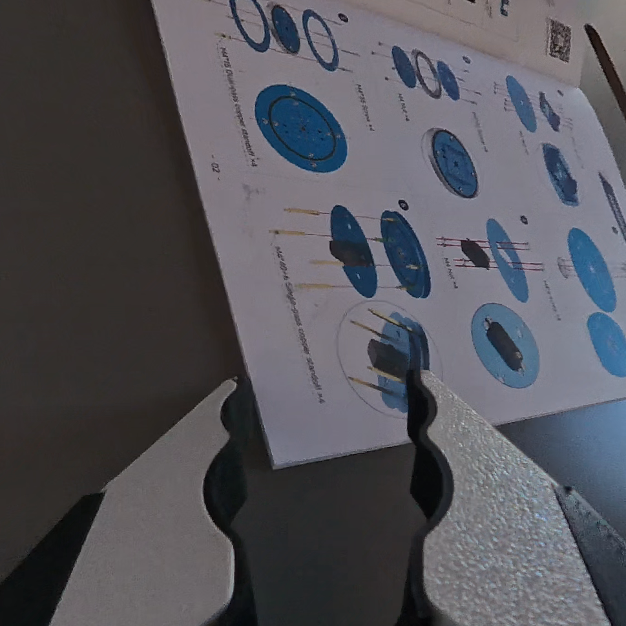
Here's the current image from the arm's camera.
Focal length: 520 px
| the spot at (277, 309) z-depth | 18 cm |
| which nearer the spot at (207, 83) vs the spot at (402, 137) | the spot at (207, 83) |
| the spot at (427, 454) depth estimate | 10 cm |
